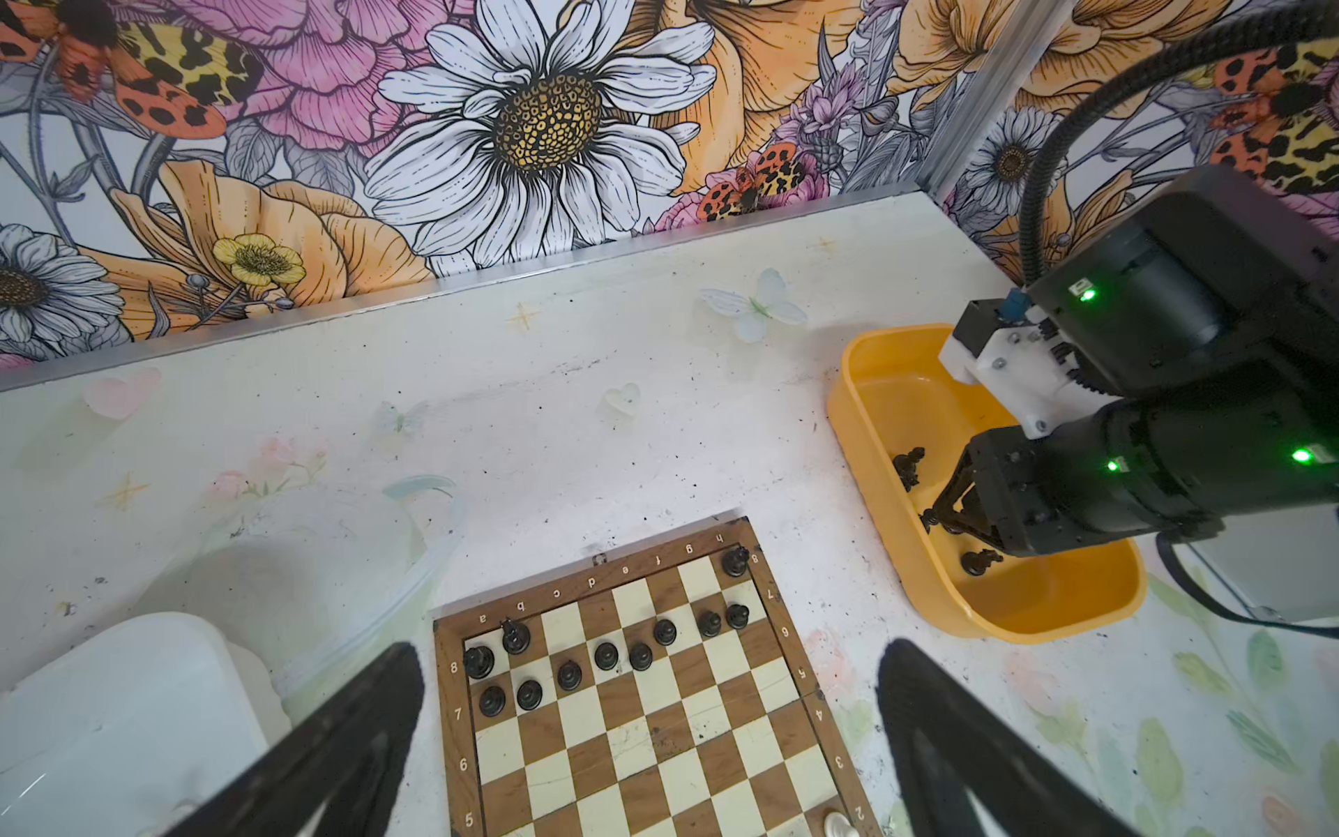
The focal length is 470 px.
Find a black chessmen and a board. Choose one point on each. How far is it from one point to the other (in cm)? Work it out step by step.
Black chessmen: at (495, 699), depth ≈ 29.4 cm
Board: at (699, 745), depth ≈ 29.8 cm
Gap in the image plane ≈ 13.1 cm
Depth gap = 29.8 - 29.4 = 0.4 cm
Straight-line distance = √(gap in the image plane² + depth gap²) = √(13.1² + 0.4²) = 13.1 cm
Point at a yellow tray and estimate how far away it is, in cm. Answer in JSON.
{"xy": [899, 405], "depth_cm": 46.6}
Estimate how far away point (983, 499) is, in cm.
27.3
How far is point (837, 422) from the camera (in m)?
0.425
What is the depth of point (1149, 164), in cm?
49.9
